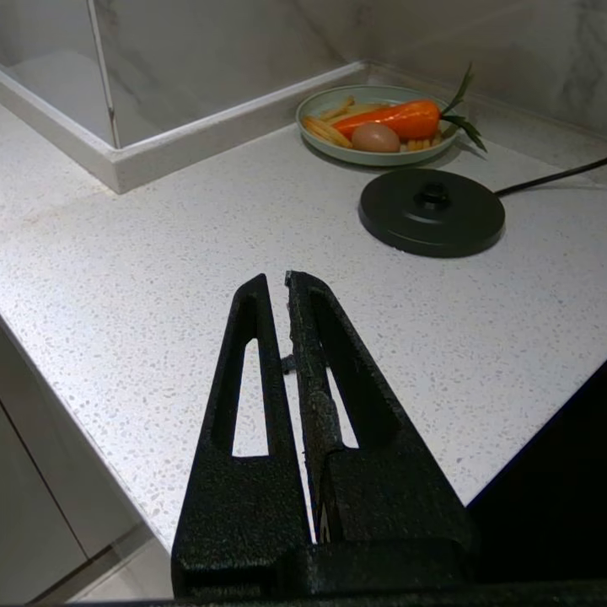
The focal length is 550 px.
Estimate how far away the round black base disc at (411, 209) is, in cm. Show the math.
Actual span ≈ 13.8 cm
Endpoints: (360, 202), (503, 224)
Apparent span = √((503 - 360)² + (224 - 202)²) = 145 px
Depth = focal length · actual span / apparent span = 550 · 13.8 / 145 = 52.3 cm
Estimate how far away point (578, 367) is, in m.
0.410
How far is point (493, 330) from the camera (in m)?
0.441
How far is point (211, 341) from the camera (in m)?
0.439
